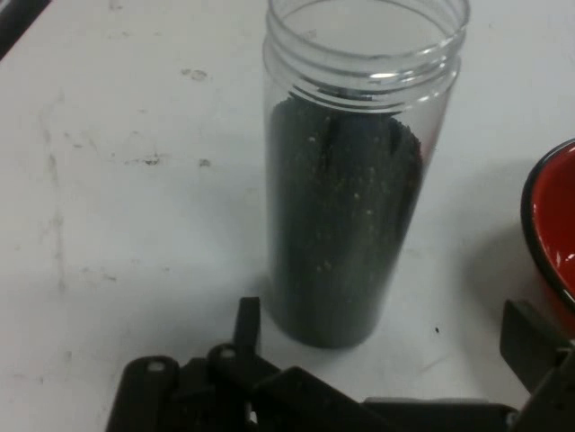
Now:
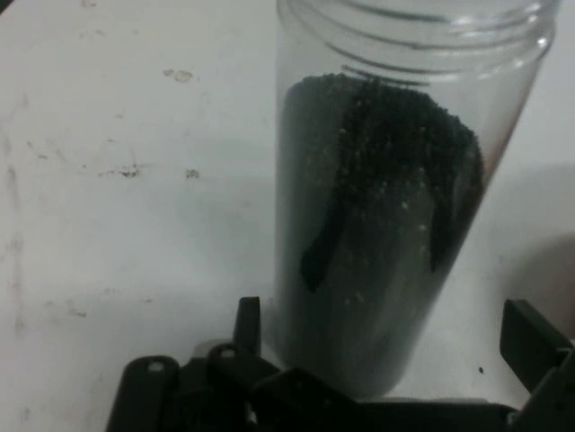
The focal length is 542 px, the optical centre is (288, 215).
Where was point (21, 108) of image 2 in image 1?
[58, 103]
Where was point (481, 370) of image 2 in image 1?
[437, 330]
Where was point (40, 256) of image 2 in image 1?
[78, 231]
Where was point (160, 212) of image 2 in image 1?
[176, 196]
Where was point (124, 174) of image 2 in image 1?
[147, 162]
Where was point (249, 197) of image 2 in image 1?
[252, 184]
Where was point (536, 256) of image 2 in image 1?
[495, 238]
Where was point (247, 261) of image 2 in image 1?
[248, 238]
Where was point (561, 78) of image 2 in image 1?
[537, 79]
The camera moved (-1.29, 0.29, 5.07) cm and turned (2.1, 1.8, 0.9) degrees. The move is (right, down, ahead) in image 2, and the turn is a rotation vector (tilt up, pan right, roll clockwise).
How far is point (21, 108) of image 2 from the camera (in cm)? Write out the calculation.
Match in image 1: (58, 103)
Lens distortion: small
Corrected for the turn = (58, 103) rotated by (-2.1, -1.8, -0.9) degrees = (38, 126)
Disparity in y = 126 - 108 = 18 px
Pixels from centre = 126 - 215 = -89 px
Depth = (focal length * move down - pixels from centre * move ahead) / disparity = (542 * 0.29 - (-89) * 5.07) / 18 = (157.18 - (-451.23)) / 18 = 608.41 / 18 = 33.8 cm
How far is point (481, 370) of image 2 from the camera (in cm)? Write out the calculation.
Match in image 1: (437, 330)
Lens distortion: small
Corrected for the turn = (437, 330) rotated by (-2.1, -1.8, -0.9) degrees = (422, 348)
Disparity in x = 422 - 481 = -59 px
Pixels from centre = 422 - 288 = 134 px
Depth = (focal length * move right - pixels from centre * move ahead) / disparity = (542 * (-1.29) - 134 * 5.07) / (-59) = (-699.18 - 679.38) / (-59) = -1378.56 / (-59) = 23.4 cm
